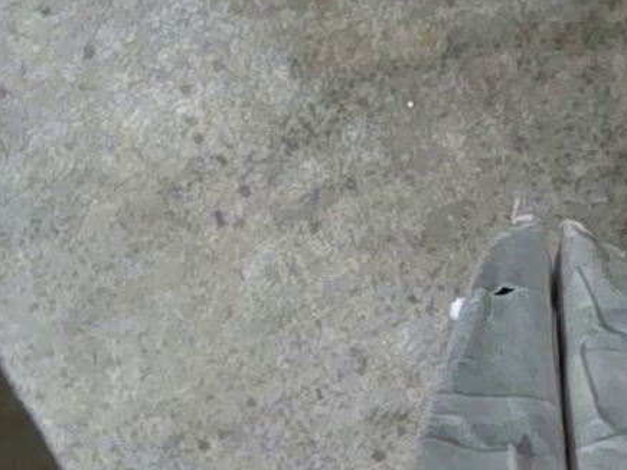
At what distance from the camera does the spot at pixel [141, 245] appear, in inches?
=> About 21.3 in from the camera.
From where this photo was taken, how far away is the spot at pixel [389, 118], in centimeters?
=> It's 51.3 cm away.
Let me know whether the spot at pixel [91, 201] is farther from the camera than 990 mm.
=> no
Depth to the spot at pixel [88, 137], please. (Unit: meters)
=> The camera is 0.540 m from the spot at pixel [88, 137].
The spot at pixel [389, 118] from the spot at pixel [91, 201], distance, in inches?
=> That's roughly 6.7 in.
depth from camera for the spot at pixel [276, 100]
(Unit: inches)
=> Somewhere near 20.5 in.
